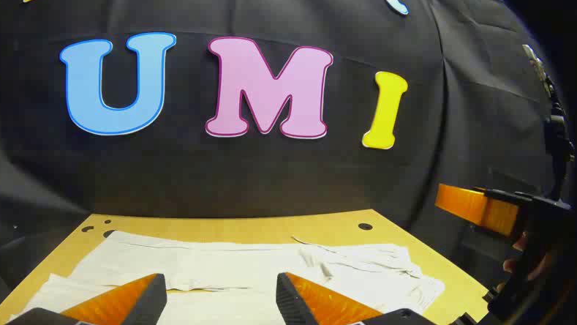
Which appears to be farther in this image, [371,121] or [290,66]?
[371,121]

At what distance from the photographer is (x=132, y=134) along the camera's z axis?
1.698ft

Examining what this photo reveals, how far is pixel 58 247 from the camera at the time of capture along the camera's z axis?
37.4 centimetres

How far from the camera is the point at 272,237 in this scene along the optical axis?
66.2 cm

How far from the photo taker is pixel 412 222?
1052 mm

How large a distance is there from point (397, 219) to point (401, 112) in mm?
544

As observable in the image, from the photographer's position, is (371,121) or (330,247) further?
(371,121)

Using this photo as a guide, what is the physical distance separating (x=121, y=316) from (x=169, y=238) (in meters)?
0.58

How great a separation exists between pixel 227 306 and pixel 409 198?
92.5 centimetres

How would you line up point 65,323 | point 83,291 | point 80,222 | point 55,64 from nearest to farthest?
point 65,323, point 83,291, point 55,64, point 80,222

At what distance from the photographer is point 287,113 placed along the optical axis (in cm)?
63.6

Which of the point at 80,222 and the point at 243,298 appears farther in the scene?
the point at 80,222

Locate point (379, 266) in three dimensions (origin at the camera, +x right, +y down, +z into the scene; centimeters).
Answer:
(26.9, 30.6, 54.9)

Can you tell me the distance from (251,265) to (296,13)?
76.4cm

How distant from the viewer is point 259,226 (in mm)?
717

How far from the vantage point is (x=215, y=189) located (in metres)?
0.67

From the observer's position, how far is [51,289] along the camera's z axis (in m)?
0.23

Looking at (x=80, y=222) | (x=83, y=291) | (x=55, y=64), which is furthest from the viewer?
(x=80, y=222)

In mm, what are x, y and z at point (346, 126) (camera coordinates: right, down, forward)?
(187, -128, 721)

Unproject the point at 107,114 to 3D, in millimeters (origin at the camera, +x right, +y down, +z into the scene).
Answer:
(-458, -154, 466)

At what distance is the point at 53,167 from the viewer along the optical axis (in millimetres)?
453

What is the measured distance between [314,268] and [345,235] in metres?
0.22

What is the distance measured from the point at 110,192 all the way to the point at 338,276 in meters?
0.72
